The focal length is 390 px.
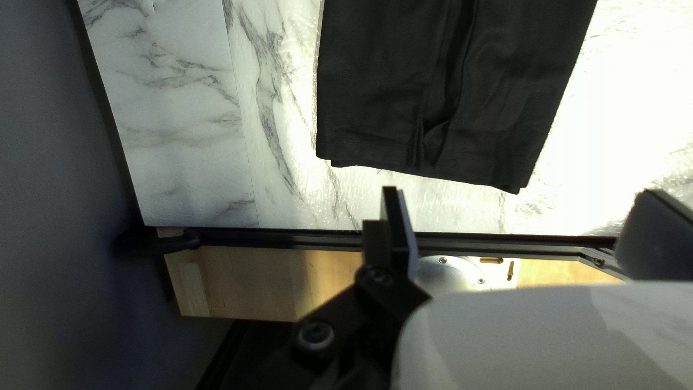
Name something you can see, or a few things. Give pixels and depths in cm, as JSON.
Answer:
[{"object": "black rail", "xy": [289, 238], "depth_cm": 49.3}]

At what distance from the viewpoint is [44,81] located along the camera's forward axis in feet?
1.33

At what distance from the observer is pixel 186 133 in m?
0.46

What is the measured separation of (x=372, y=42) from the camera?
381 mm

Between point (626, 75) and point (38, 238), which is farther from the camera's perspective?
point (38, 238)

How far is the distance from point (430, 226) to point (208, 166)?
27.6cm

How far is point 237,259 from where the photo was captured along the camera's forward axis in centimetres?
54.0

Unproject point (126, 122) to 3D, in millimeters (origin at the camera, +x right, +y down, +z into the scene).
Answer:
(-260, -97, 462)

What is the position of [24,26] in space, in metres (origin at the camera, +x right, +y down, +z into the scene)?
(-0.315, -0.173, 0.383)

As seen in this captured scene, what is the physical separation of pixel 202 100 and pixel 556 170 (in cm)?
39.3

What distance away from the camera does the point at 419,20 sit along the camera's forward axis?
367 mm

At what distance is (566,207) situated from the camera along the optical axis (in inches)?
17.32

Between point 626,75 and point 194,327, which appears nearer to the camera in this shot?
point 626,75

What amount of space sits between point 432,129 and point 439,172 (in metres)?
0.05

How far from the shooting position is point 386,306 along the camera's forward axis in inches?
3.86

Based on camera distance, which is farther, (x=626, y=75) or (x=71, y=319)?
(x=71, y=319)

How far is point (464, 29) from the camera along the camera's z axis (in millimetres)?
366

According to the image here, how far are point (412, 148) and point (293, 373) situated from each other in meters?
0.35
